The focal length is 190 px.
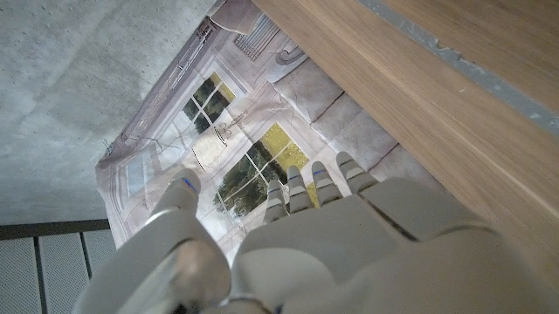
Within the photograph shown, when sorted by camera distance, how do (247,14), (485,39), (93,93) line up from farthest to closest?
(93,93), (247,14), (485,39)

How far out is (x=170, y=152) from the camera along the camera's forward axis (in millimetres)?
725

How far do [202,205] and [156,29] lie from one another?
2.358 ft

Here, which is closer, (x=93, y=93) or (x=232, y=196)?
(x=232, y=196)

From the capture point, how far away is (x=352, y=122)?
497 mm

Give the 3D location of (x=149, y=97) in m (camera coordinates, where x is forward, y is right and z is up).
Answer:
(0.857, -0.554, 0.263)

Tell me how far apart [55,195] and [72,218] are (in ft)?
0.887

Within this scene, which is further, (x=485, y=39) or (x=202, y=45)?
(x=202, y=45)

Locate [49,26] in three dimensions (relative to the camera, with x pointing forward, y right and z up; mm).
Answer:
(634, -736, 406)

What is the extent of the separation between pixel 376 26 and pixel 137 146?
926mm

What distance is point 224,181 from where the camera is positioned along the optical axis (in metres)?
0.579

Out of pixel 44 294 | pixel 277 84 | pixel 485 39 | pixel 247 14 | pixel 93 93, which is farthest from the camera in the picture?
pixel 44 294

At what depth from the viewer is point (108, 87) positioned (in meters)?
0.857

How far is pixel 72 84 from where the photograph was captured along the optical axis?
77.5 centimetres

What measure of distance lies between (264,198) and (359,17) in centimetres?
39.6

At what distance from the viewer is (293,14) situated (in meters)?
0.468

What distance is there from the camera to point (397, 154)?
0.445 m

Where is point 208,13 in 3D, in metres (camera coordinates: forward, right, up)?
(0.806, -0.278, 0.567)

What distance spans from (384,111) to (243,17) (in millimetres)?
604

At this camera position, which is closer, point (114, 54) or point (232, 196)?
point (232, 196)

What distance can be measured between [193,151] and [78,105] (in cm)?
61.9

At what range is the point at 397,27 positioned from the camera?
24.3 cm

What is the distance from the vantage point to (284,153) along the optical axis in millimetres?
545
